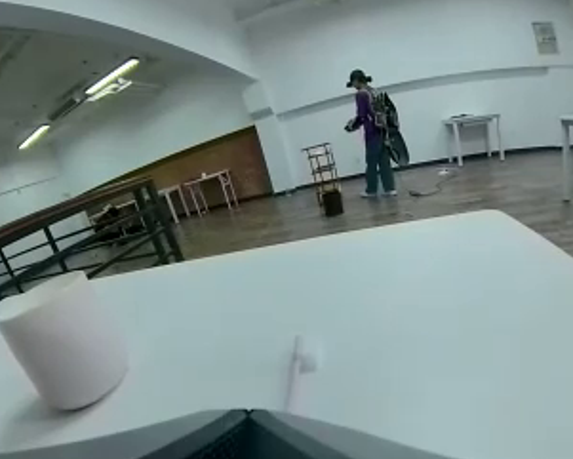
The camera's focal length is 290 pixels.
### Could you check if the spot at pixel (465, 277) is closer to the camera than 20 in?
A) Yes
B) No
A)

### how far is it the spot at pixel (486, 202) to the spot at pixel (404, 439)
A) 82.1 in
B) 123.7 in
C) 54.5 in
B)

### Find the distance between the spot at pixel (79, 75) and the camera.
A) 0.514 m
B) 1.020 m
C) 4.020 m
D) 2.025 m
C)

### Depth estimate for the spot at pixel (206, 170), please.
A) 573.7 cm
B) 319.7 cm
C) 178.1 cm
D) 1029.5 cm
A)

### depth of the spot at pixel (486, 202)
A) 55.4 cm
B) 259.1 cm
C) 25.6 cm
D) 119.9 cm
B)

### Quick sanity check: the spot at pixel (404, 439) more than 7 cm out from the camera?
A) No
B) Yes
B)

